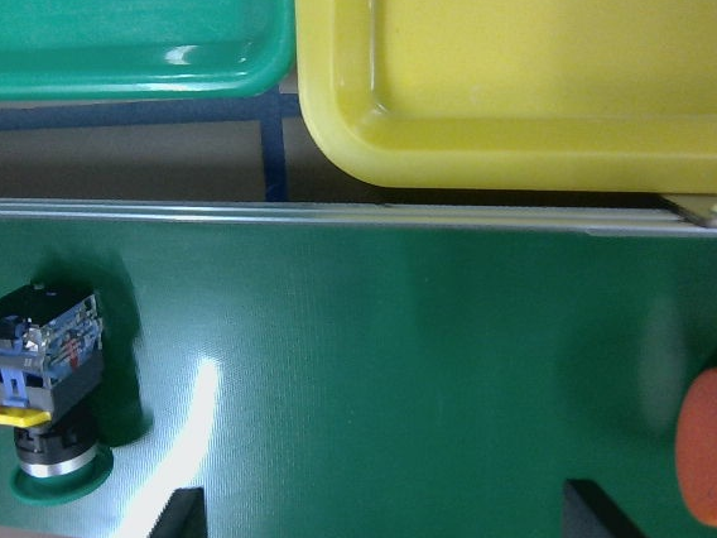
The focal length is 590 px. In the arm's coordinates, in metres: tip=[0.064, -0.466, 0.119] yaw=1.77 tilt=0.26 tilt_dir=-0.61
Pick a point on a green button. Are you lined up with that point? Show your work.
Green button: at (39, 387)
Where the gripper would land: (397, 405)
Offset right in the picture ≈ -0.122 m
Offset up in the picture ≈ 0.012 m
Picture right, in the arm's axes = (cos(yaw), sin(yaw)) = (cos(1.77), sin(1.77)) = (-0.198, 0.980)
Picture up, in the arm's axes = (-sin(yaw), cos(yaw)) = (-0.980, -0.198)
Move = offset right × picture right + offset up × picture up = -0.122 × (-0.198, 0.980) + 0.012 × (-0.980, -0.198) = (0.012, -0.122) m
New position = tip + move = (0.064, -0.466) + (0.012, -0.122) = (0.076, -0.588) m
Length of the move = √(0.012² + (-0.122)²) = 0.123 m
Lined up (within 0.02 m)? 0.123 ≥ 0.02, so no
